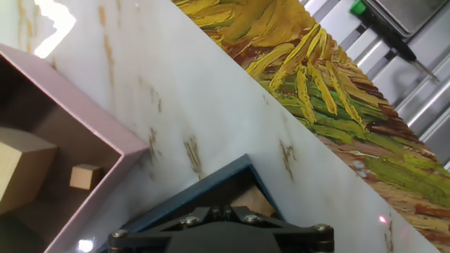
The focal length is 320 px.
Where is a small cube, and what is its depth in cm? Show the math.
Pixel: (87, 177)
Edge pixels: (84, 189), (89, 165)
Apparent size = √((89 - 84)² + (189 - 165)²) = 25 px
Physical size ≈ 2.2 cm
Distance = focal length · physical size / apparent size = 320 · 2.2 / 25 = 28.2 cm
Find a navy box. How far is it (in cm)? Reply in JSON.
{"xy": [211, 184], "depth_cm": 26.5}
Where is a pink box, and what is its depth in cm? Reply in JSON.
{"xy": [91, 123], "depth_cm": 26.2}
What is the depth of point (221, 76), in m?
0.324
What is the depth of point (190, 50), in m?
0.324
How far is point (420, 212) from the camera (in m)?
0.324
